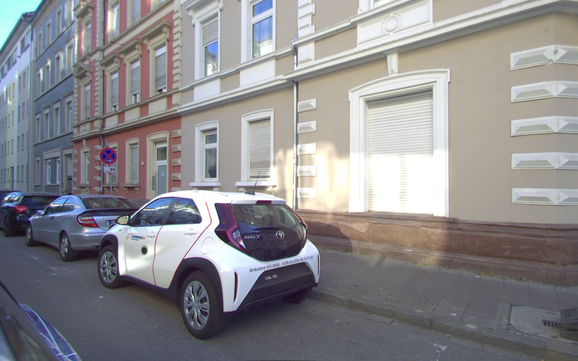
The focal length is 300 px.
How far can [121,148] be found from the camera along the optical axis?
1455cm

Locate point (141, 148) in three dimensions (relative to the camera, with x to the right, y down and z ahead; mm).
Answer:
(-6274, -1311, 13178)

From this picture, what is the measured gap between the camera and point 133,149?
14049 mm

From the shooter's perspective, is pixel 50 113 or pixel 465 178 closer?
pixel 465 178

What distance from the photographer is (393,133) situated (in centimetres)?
640

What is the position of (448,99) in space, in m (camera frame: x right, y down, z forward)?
(2.98, -1.41, 5.47)

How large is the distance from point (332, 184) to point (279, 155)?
6.42 ft

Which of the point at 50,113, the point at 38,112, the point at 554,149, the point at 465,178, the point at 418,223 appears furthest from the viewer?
the point at 38,112

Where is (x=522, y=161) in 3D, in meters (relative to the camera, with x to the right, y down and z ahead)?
(3.79, -0.27, 4.80)

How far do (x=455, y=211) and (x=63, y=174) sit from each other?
22.8 metres

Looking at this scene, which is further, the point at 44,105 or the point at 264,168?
the point at 44,105

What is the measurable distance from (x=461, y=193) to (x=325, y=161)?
2854 mm

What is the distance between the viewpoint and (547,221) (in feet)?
15.0

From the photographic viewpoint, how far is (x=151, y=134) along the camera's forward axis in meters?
12.6

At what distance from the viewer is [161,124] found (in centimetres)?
1222

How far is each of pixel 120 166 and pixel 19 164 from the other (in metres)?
20.7

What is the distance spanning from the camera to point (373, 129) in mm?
6672

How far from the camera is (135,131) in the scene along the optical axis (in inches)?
539

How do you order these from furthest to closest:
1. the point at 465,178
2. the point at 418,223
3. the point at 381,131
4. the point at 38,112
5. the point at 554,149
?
the point at 38,112 → the point at 381,131 → the point at 418,223 → the point at 465,178 → the point at 554,149

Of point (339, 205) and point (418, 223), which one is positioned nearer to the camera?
point (418, 223)

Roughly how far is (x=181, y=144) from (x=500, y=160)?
32.2 ft

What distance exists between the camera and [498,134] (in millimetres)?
5013

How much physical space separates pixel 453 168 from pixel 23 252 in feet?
31.9
